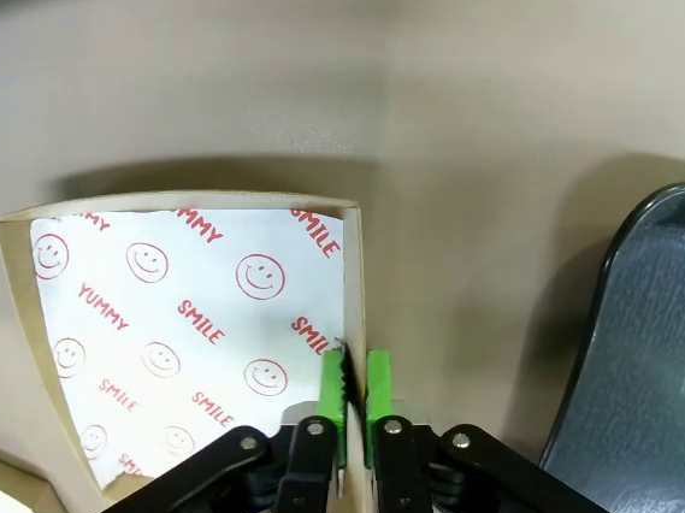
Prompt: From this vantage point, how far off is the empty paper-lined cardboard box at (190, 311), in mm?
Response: 152

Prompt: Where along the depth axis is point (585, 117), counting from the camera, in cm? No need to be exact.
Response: 13

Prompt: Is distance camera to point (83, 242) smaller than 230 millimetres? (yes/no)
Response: yes

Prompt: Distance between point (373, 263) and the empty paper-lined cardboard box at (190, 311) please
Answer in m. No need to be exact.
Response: 0.07

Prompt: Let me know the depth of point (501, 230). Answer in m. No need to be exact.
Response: 0.14

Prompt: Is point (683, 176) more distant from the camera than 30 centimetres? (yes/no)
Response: no

